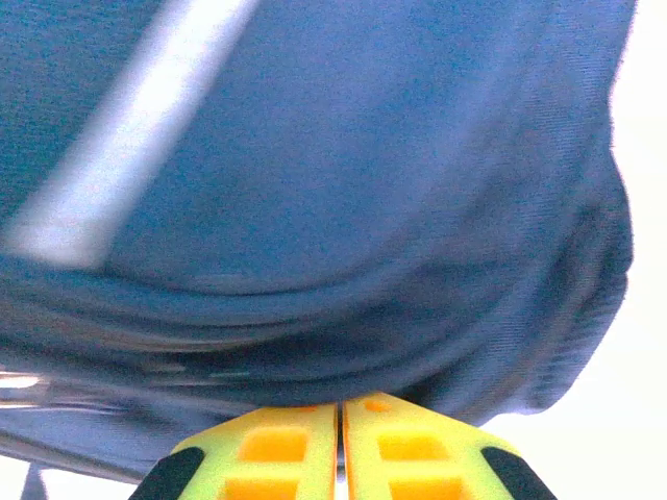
Point x=375, y=369 is how far from the camera?

Around 85 millimetres.

Under 58 millimetres from the camera, point x=326, y=402? Reply YES or NO.

NO

How far from the camera would you say point x=224, y=64 is?

Estimated at 59 millimetres.

Relative to the camera, is point x=385, y=422 nearer than point x=62, y=410? Reply YES or NO.

YES

Point x=540, y=377 vs point x=440, y=423, which is nearer the lens?

Looks like point x=440, y=423.

